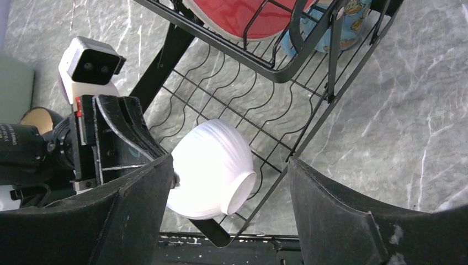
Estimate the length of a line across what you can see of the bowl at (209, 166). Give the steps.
Physical size ≈ 10.6 cm
Edge pixels: (209, 219), (217, 119)
Apparent size = √((217 - 209)² + (219 - 119)²) = 100 px
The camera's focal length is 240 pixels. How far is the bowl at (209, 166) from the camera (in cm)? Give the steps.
Distance = focal length · physical size / apparent size = 240 · 10.6 / 100 = 25.4 cm
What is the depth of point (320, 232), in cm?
8.9
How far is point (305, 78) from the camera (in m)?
0.381
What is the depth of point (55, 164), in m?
0.277
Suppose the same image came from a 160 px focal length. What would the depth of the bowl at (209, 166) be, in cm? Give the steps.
Distance = focal length · physical size / apparent size = 160 · 10.6 / 100 = 17.0 cm
